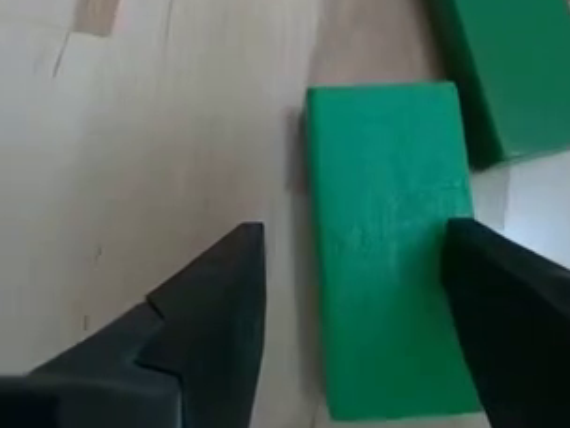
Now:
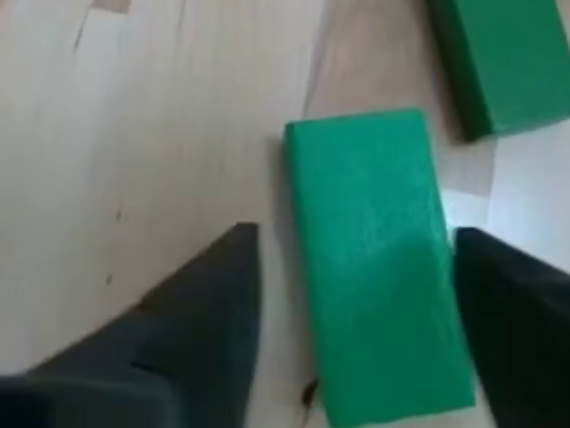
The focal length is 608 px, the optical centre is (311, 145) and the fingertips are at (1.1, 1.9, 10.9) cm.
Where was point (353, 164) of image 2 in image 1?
[372, 137]
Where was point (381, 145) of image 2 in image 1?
[403, 118]
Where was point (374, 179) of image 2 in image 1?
[395, 157]
